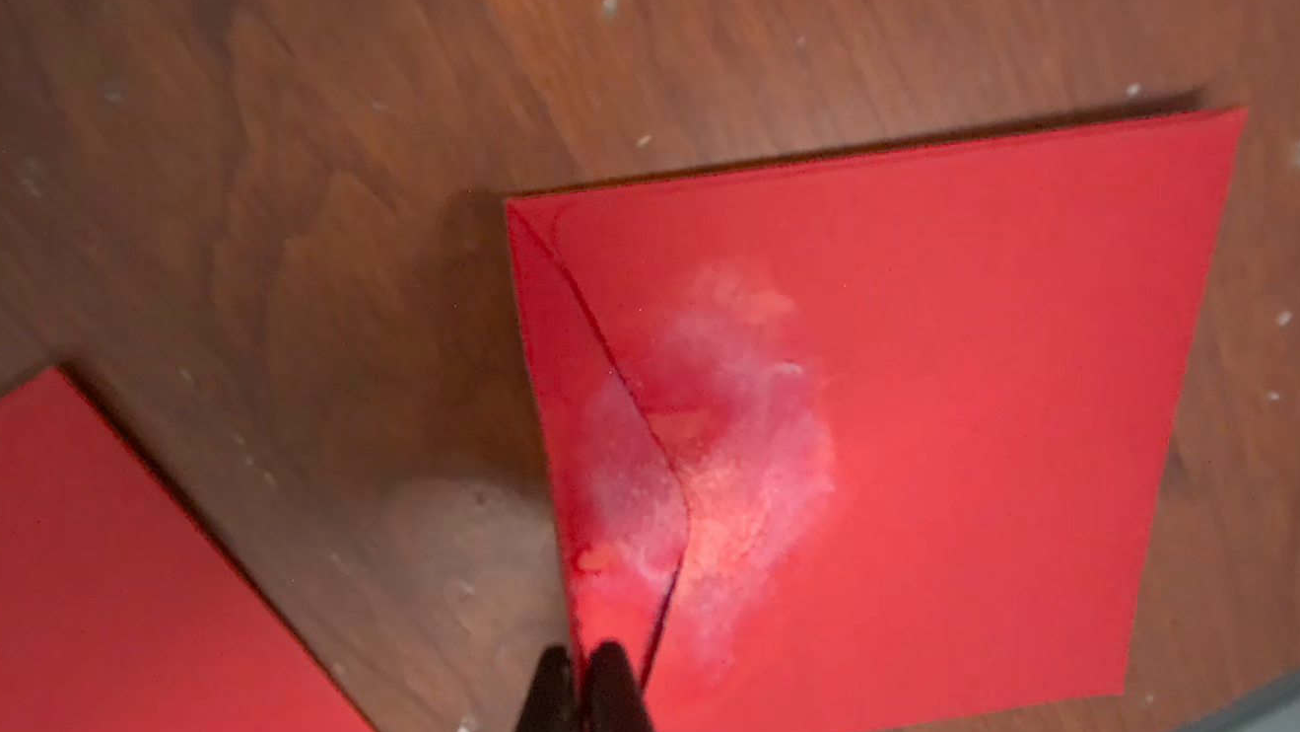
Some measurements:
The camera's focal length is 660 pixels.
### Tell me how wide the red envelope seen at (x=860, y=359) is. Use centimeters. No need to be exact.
About 11 cm

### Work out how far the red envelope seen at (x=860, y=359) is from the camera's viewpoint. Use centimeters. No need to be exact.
About 11 cm

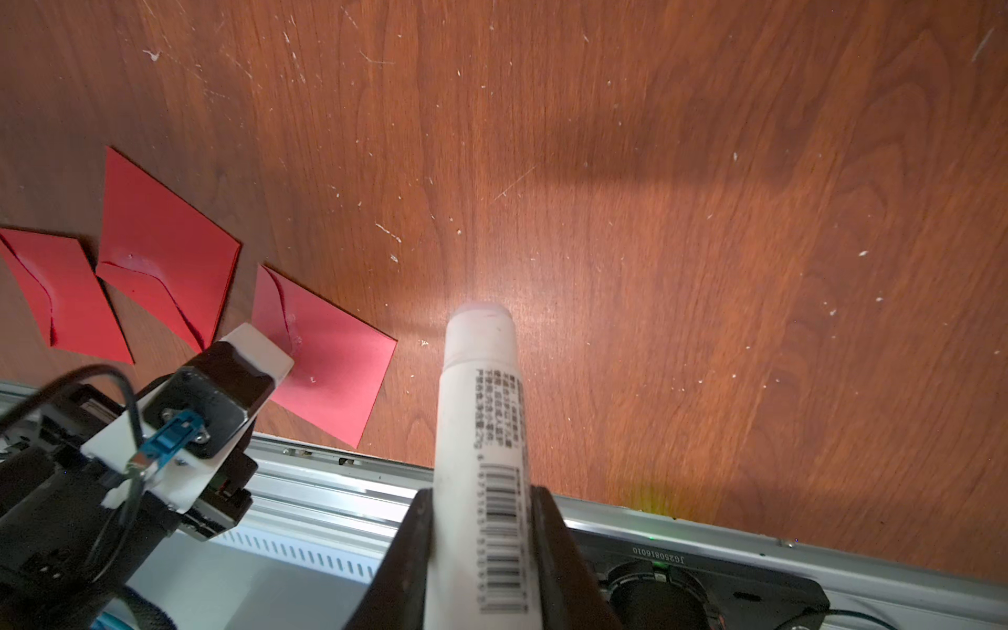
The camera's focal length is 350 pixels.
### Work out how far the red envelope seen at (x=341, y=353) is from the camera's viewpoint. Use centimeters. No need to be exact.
About 25 cm

